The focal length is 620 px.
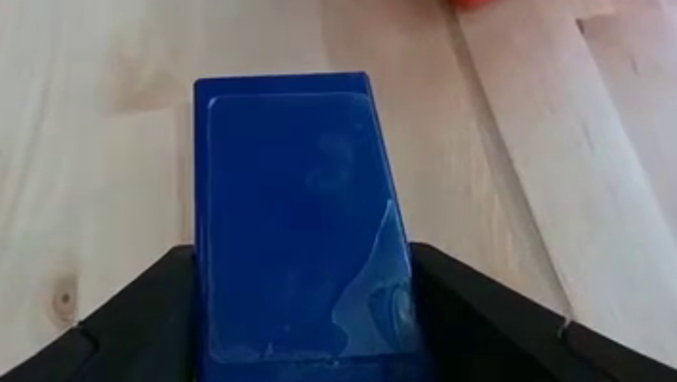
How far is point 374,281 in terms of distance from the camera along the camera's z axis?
0.317 feet

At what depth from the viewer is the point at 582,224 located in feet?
0.631

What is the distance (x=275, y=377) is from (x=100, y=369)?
30 millimetres

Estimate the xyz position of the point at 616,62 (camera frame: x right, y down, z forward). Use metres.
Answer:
(0.092, -0.043, 0.219)

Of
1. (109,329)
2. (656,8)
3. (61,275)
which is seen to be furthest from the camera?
(656,8)

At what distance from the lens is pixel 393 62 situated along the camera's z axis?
0.729ft

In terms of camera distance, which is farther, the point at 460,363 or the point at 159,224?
the point at 159,224

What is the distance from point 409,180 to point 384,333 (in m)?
0.112

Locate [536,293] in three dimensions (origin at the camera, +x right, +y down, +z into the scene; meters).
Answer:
(0.054, 0.028, 0.183)

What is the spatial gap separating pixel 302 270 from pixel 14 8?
0.214 m

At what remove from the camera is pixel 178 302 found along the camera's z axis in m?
0.082

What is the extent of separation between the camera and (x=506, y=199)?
19.6 cm

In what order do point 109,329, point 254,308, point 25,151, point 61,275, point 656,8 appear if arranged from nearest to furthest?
point 109,329 → point 254,308 → point 61,275 → point 25,151 → point 656,8

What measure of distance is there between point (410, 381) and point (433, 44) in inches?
6.23

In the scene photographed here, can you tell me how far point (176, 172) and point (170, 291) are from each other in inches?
4.92

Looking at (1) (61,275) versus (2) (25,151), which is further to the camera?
(2) (25,151)

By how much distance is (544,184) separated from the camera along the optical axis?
199mm

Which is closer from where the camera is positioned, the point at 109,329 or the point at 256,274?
the point at 109,329

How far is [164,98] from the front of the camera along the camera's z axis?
21.8cm

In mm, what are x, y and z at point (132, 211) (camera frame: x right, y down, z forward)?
(-67, 7, 197)

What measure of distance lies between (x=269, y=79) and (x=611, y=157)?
12.8 centimetres

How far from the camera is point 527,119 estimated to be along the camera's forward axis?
210mm

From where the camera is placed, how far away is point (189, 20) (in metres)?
0.235
